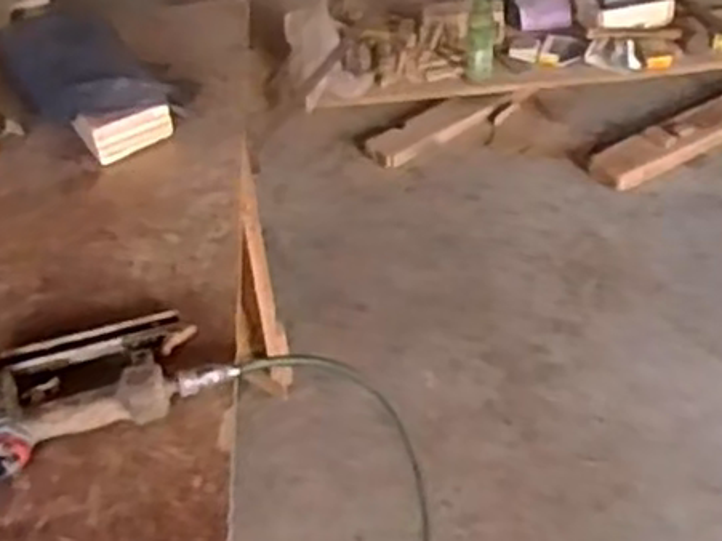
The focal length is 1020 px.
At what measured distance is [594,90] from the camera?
2.476 m

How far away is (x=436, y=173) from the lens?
2493 millimetres

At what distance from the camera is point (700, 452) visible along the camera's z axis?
178.9 centimetres

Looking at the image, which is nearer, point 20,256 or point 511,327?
point 20,256

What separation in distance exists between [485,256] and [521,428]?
478 millimetres

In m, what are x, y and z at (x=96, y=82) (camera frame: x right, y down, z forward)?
(-0.376, -0.268, 1.451)

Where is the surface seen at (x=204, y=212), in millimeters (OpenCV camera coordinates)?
(-192, -71, 1247)

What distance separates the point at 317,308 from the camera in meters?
2.179

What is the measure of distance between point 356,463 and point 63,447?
1.029 meters

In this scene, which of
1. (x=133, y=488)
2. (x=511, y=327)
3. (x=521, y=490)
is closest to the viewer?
(x=133, y=488)

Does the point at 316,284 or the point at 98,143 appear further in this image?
the point at 316,284

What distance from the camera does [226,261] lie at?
1.156 meters

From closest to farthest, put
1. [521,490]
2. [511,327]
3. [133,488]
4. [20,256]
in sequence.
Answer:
[133,488], [20,256], [521,490], [511,327]

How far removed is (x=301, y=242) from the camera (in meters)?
2.367

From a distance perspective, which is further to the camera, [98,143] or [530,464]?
[530,464]

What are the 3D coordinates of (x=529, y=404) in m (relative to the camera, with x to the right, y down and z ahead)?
(0.317, 0.252, 1.930)

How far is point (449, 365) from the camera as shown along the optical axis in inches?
78.90

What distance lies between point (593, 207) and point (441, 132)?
451 millimetres

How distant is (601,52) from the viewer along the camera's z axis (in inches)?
97.31

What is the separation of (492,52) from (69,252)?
150.9 centimetres

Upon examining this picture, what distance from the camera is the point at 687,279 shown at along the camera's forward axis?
84.12 inches

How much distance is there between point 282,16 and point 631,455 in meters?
1.333

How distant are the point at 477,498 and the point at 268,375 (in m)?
0.480
